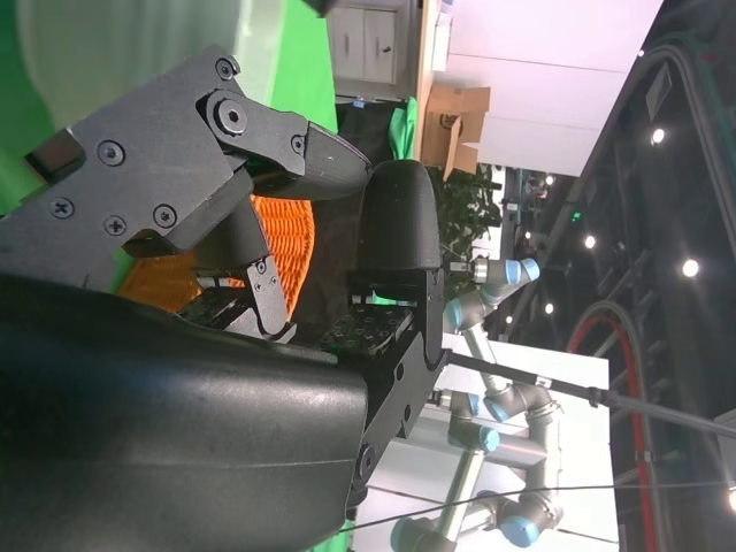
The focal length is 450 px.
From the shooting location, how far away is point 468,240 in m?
4.321

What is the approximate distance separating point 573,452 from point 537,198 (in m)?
4.183

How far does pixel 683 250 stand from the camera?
3.383 metres

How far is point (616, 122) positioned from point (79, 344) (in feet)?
17.855

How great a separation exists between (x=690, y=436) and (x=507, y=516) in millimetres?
2451

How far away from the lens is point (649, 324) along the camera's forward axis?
149.70 inches

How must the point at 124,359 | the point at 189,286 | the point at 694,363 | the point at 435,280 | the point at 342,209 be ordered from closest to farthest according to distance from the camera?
the point at 124,359, the point at 435,280, the point at 189,286, the point at 342,209, the point at 694,363

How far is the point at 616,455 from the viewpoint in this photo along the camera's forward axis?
13.055 ft

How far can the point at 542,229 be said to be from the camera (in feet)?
17.695

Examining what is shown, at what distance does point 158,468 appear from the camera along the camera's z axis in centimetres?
6.5

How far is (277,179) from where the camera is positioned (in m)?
0.127

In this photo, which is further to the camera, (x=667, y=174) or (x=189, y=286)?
(x=667, y=174)

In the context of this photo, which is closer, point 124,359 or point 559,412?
point 124,359

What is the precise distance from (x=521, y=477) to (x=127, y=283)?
158.4 centimetres

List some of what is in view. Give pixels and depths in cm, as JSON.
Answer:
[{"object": "basket", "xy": [281, 247], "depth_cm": 53.2}]

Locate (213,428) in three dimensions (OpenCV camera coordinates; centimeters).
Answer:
(-2.6, 2.5, 7.2)

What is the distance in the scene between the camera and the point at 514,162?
2.747m

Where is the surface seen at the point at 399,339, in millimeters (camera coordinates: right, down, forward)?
(8, 19, 134)
